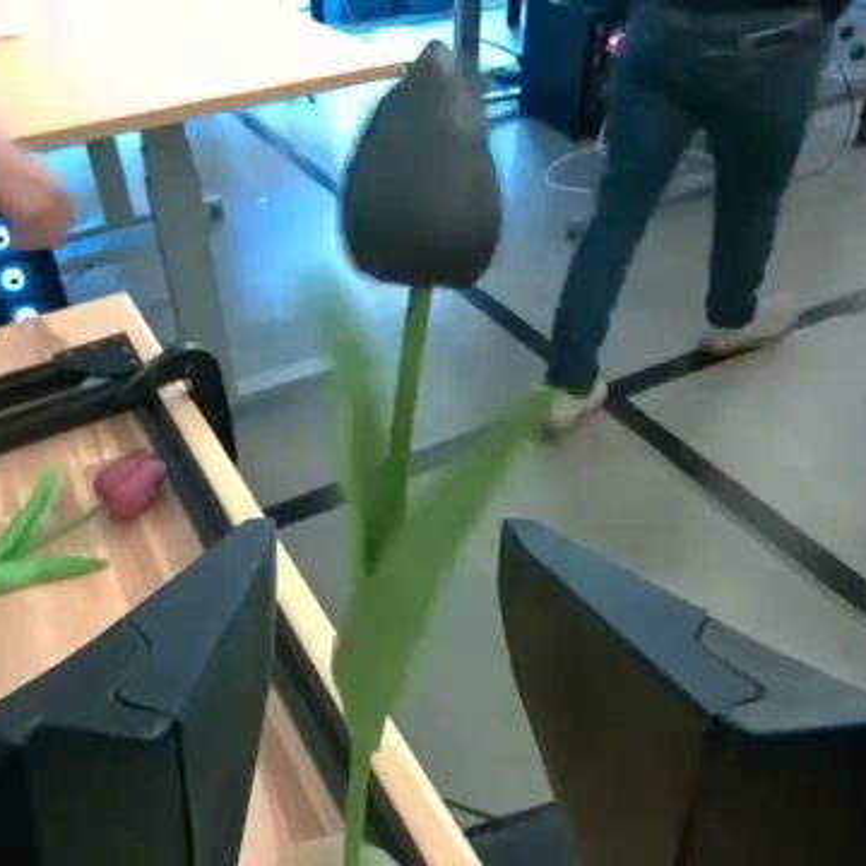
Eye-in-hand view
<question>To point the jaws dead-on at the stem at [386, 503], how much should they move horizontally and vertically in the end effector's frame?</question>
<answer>0.1in right, 0.9in down</answer>
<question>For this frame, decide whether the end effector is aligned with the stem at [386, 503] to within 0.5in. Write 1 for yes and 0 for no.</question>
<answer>0</answer>
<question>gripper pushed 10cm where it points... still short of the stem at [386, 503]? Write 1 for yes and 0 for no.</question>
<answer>0</answer>
